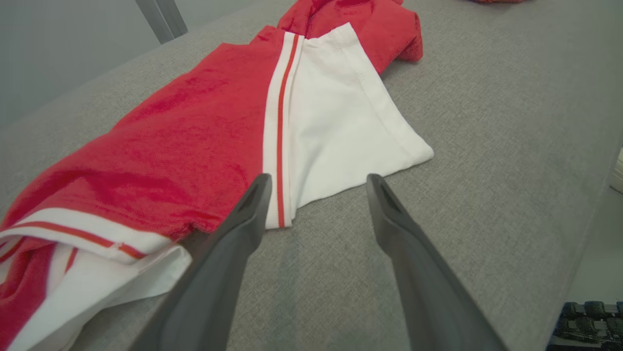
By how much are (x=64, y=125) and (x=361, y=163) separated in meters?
0.284

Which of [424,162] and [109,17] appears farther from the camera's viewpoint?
[109,17]

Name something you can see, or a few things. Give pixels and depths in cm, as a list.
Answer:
- white panel (341, 126): 18.5 cm

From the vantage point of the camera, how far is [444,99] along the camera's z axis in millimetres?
209

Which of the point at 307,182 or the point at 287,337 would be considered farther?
the point at 307,182

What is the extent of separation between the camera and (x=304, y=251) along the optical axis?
144mm

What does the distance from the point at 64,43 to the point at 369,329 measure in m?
0.672

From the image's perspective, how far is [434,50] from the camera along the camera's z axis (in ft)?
0.812

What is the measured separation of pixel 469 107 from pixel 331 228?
0.165m

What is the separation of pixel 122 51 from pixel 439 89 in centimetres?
62.8

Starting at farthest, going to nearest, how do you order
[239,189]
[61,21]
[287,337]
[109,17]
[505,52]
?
[109,17] → [61,21] → [505,52] → [239,189] → [287,337]

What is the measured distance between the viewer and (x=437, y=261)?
0.063 metres

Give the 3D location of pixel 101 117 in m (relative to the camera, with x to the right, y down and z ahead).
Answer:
(-0.199, -0.048, 0.219)

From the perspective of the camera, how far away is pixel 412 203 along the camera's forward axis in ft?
0.524

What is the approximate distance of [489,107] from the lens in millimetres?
206

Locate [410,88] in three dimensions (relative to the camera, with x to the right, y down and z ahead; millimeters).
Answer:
(91, -72, 215)

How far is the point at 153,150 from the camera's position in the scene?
141 mm

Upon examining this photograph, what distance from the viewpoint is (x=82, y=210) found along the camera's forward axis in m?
0.116
